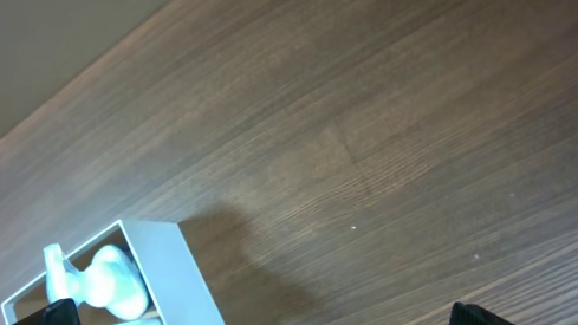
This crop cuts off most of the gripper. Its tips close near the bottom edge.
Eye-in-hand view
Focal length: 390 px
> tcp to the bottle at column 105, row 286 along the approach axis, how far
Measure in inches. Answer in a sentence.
Measured along the approach axis, the fingertips are short of the bottle at column 105, row 286 by 8.1in.
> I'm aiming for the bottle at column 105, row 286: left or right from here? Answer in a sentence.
With the gripper as reference, the bottle at column 105, row 286 sits to the left.
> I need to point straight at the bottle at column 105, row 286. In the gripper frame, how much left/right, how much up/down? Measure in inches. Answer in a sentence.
To line the gripper up with the bottle at column 105, row 286 in its own frame, it should move 6.2in to the left and 6.5in down.
